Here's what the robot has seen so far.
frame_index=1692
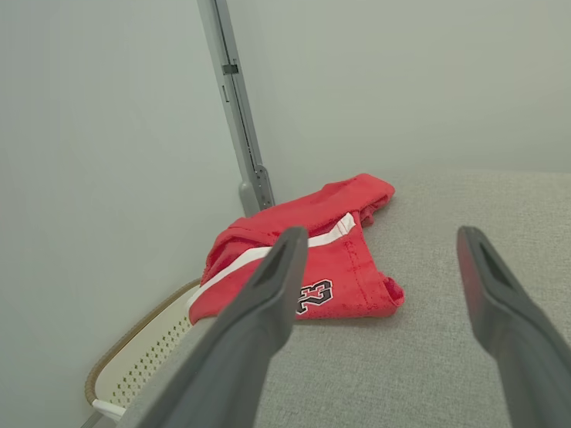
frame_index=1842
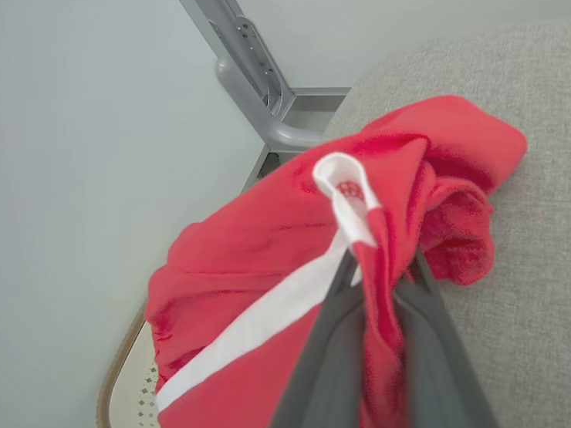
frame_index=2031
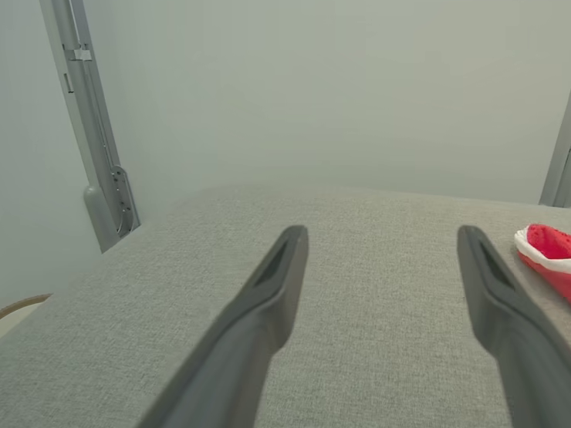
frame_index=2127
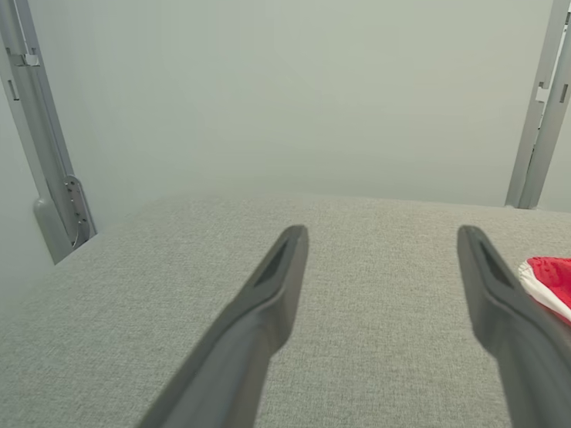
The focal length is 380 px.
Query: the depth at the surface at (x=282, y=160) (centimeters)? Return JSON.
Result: {"value_cm": 82.5}
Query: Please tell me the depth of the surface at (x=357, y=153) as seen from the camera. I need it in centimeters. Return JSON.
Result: {"value_cm": 77.9}
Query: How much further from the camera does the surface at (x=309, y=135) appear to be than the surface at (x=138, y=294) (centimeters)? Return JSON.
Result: {"value_cm": 44.0}
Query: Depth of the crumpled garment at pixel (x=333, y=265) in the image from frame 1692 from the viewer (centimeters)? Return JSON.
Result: {"value_cm": 34.2}
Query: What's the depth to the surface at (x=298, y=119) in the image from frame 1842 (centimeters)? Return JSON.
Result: {"value_cm": 76.6}
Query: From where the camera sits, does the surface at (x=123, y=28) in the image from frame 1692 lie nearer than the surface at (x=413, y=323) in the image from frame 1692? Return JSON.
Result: {"value": false}
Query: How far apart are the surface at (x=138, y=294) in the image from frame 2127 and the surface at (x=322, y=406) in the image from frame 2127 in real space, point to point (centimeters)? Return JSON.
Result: {"value_cm": 19.1}
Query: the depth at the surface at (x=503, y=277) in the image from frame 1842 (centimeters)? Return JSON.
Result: {"value_cm": 14.9}
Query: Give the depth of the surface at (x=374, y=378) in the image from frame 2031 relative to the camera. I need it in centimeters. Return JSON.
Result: {"value_cm": 24.1}
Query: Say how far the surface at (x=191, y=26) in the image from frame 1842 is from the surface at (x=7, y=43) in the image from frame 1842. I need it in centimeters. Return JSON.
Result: {"value_cm": 23.3}
